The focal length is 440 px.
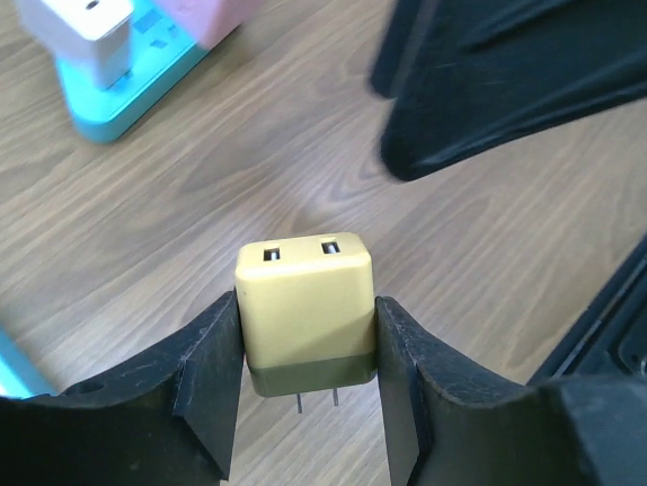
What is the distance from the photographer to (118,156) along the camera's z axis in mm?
285

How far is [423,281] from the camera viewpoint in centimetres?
30.7

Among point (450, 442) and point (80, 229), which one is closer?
point (450, 442)

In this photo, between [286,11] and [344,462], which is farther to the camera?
[286,11]

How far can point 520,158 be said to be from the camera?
1.171 feet

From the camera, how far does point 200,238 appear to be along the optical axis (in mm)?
281

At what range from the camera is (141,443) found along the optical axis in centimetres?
6.4

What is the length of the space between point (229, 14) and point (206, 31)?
20mm

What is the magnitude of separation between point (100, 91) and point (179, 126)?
0.053m

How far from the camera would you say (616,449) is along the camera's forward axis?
32 mm

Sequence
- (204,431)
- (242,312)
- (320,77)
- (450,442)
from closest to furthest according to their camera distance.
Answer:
(450,442) → (204,431) → (242,312) → (320,77)

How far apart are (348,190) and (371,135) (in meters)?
0.049

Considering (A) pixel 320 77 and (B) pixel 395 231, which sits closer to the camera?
(B) pixel 395 231

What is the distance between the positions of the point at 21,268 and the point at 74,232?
34 millimetres

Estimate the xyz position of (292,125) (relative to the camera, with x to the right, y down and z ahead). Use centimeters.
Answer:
(-2.2, -8.4, 31.9)

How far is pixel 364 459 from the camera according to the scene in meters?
0.264

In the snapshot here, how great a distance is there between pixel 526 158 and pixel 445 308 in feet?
0.494

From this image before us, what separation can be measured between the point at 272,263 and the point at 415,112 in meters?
0.056

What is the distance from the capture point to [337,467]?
0.260m

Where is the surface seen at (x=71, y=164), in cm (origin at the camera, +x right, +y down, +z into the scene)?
(-15.7, -4.9, 27.7)

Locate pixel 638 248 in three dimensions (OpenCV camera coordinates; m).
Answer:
(0.261, 0.005, 0.358)

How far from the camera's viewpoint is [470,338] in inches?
11.90

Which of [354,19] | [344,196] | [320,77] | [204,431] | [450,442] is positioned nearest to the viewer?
[450,442]
